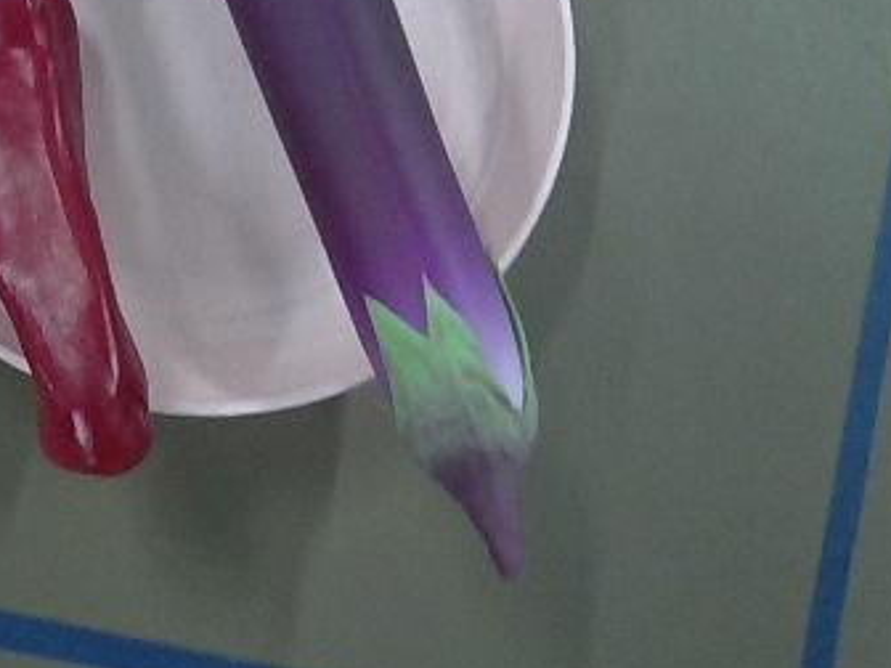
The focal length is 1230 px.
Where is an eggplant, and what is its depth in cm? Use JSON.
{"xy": [324, 83], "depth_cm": 29.4}
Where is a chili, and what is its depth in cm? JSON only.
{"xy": [27, 216], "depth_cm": 30.1}
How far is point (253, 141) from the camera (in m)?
0.348
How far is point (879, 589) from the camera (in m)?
0.362
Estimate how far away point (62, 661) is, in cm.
32.8
